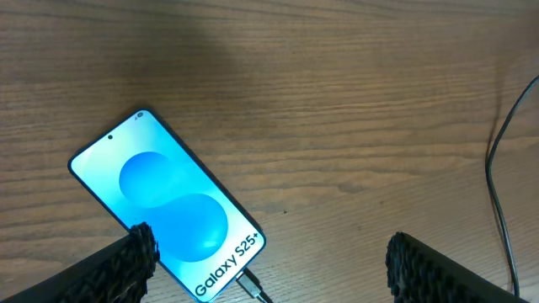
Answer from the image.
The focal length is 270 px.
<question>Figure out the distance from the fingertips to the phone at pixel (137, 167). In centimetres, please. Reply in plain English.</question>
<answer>The phone at pixel (137, 167) sits 16.5 cm from the gripper's fingertips.</answer>
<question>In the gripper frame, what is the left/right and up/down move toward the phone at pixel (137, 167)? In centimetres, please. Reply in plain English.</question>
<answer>Aligning the claw with the phone at pixel (137, 167) in gripper coordinates takes 10.7 cm left and 3.6 cm down.</answer>
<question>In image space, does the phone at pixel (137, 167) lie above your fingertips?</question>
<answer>Yes.</answer>
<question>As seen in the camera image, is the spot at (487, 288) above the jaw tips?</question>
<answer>No.</answer>
